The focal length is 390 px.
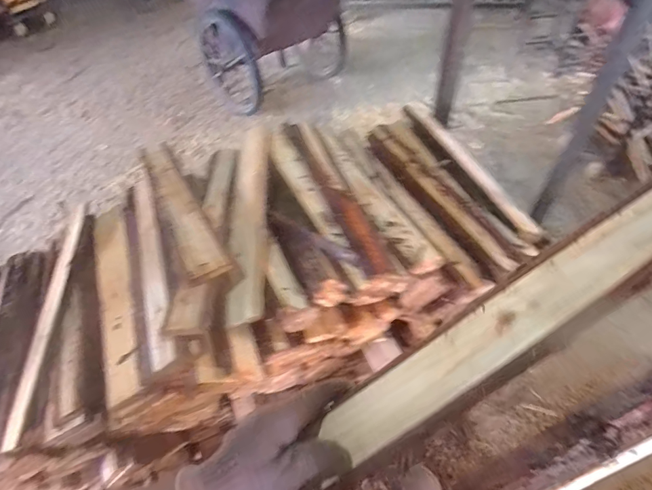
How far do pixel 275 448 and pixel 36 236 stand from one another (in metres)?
2.486

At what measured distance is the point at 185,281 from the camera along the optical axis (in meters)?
0.608

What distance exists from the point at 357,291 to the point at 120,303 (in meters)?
0.435

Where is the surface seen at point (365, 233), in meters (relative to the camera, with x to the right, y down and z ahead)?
(0.066, -0.019, 0.652)

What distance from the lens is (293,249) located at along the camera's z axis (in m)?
0.663

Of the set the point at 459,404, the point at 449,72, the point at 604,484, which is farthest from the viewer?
the point at 604,484

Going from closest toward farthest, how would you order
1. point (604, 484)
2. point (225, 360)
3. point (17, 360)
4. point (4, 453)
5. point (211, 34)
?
point (225, 360) < point (4, 453) < point (17, 360) < point (604, 484) < point (211, 34)

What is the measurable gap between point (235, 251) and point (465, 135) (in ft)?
7.741

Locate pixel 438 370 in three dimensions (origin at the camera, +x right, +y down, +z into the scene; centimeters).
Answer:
(9.8, 10.8, 33.9)

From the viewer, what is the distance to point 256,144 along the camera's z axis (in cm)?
89.2

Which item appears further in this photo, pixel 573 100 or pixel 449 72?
pixel 573 100

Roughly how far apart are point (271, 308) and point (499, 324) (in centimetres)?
35.8

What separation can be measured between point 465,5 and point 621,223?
0.725 metres

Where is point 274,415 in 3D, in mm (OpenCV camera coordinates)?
(-47, 157, 360)

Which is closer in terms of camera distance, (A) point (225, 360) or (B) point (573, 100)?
(A) point (225, 360)

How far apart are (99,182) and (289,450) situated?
8.102 ft

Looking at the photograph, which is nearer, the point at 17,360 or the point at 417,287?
the point at 417,287

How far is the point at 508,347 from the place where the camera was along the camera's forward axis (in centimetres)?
31.8

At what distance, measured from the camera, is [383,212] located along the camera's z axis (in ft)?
2.374

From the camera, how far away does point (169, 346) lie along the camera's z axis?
567 millimetres

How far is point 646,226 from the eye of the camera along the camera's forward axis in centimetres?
30.3

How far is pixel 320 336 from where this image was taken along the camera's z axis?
2.083 feet

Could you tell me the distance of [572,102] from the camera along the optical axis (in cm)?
235.8
